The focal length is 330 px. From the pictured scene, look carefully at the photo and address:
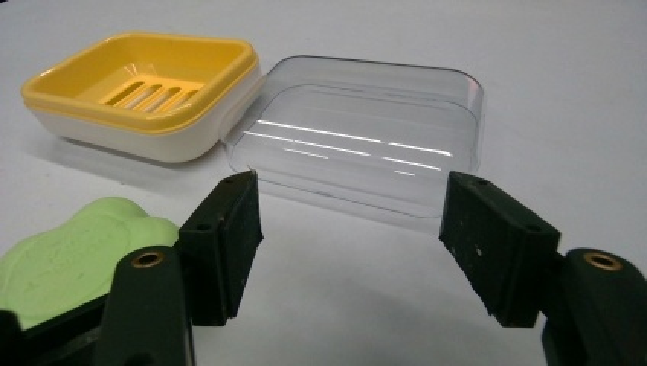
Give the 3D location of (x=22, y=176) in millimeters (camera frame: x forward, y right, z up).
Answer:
(197, -180, 4)

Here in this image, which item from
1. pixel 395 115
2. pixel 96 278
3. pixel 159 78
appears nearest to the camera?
pixel 96 278

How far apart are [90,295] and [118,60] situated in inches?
8.28

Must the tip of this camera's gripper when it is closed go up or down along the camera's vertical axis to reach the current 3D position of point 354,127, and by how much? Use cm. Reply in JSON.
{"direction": "up", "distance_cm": 3.9}

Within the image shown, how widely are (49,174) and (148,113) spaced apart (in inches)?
3.46

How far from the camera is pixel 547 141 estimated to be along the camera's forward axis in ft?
0.58

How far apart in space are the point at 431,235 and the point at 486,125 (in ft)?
0.28

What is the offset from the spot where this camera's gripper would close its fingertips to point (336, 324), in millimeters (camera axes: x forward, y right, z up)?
(7, -4, -45)

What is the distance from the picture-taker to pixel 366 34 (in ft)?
0.94

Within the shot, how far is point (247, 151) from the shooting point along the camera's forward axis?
19.1 centimetres

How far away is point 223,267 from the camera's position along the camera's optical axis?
0.07 m

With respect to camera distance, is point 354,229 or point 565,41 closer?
point 354,229

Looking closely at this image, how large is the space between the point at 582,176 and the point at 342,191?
114mm

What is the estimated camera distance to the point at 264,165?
18.1cm

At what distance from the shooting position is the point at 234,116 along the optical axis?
0.19m

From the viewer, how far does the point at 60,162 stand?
7.99 inches

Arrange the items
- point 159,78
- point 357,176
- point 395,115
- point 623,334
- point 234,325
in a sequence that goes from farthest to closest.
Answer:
point 159,78 → point 395,115 → point 357,176 → point 234,325 → point 623,334

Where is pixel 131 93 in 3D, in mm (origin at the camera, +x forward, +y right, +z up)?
(232, -134, 63)

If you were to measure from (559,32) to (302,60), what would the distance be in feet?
0.67

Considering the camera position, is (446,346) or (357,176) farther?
(357,176)

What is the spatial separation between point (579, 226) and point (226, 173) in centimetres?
16.8

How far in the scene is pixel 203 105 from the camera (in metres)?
0.17

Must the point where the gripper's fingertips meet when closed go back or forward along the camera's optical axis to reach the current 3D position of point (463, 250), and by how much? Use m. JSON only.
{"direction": "back", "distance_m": 0.024}

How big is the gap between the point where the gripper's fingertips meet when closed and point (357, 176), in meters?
0.06

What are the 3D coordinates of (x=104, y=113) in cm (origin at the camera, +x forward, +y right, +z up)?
(17.1, -11.3, 3.6)

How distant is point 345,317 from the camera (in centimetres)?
12.1

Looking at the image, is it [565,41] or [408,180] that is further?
[565,41]
